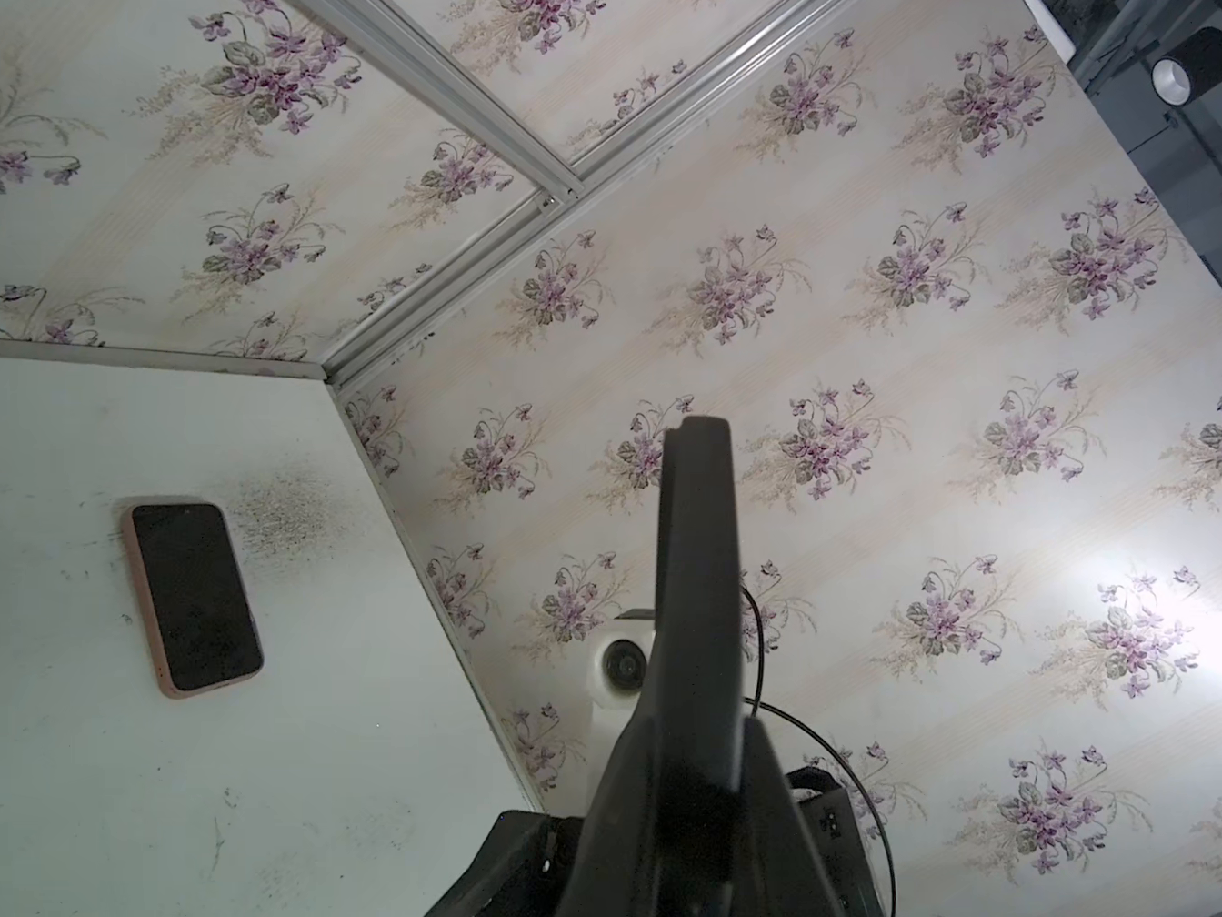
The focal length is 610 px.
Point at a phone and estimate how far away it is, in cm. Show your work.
Position in the image: (204, 640)
Endpoints: (166, 504), (216, 688)
Span in the image = sqrt((216 - 166)**2 + (688 - 504)**2) = 191 px
Actual span ~ 14.9 cm
Depth = focal length * actual span / span in the image = 610 * 14.9 / 191 = 47.6 cm
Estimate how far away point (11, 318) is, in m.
0.495
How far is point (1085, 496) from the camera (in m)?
0.689
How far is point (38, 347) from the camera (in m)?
0.510
